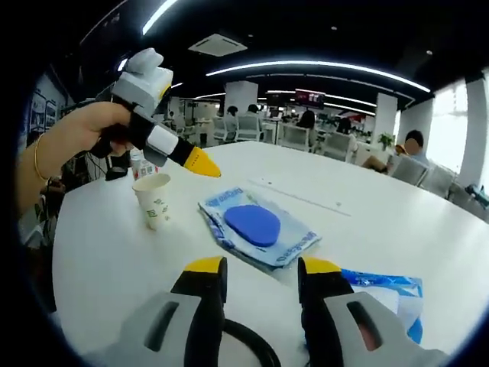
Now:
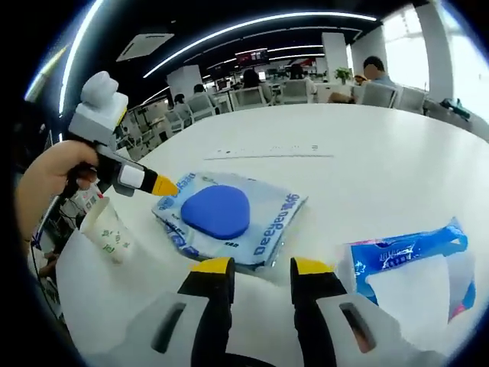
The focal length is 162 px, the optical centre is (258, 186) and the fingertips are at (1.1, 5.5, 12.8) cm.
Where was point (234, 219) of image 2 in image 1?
[267, 233]
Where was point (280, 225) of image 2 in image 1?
[299, 248]
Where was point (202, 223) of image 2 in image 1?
[241, 228]
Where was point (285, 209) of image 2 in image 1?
[305, 240]
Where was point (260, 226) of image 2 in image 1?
[285, 244]
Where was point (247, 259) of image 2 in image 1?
[271, 261]
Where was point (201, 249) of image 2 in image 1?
[237, 245]
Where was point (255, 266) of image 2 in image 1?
[274, 267]
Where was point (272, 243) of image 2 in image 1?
[291, 256]
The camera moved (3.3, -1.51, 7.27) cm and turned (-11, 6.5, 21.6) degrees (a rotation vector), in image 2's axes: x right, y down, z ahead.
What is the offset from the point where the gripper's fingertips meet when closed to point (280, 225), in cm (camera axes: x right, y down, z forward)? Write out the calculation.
Match in image 1: (299, 248)
Lens distortion: too large to triangulate
Depth by eye: about 16.3 cm
Right of the camera: about 2.2 cm
Down from the camera: about 4.1 cm
Offset = (right, down, depth) - fingertips = (2.2, 4.1, 16.3) - (1.1, 5.5, 12.8) = (1.1, -1.4, 3.5) cm
Between the fingers? no
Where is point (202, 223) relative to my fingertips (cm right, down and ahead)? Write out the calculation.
Match in image 1: (241, 228)
Lens distortion: too large to triangulate
Depth by eye: about 18.4 cm
Right of the camera: about -6.8 cm
Down from the camera: about 4.5 cm
Offset = (right, down, depth) - fingertips = (-6.8, 4.5, 18.4) - (1.1, 5.5, 12.8) = (-7.9, -1.0, 5.6) cm
Between the fingers? no
